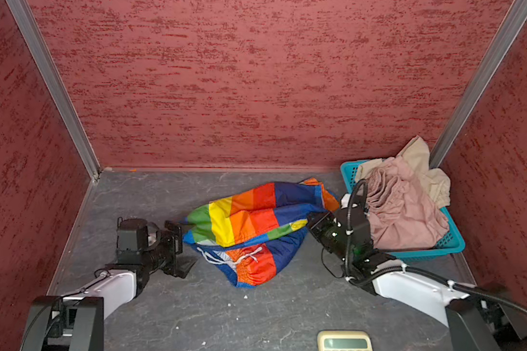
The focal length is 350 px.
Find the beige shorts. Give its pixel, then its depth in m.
(416, 154), 1.132 m
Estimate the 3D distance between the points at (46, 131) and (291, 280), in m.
0.808
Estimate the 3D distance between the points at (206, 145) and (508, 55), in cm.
89.4
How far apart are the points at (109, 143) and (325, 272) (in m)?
0.847
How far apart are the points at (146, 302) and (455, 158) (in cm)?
105.7
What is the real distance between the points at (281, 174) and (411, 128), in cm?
45.0
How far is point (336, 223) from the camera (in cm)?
71.3
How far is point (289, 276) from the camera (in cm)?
98.1
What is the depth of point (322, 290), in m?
0.961
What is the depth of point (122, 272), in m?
0.658
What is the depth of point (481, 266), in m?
1.012
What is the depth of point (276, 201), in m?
1.075
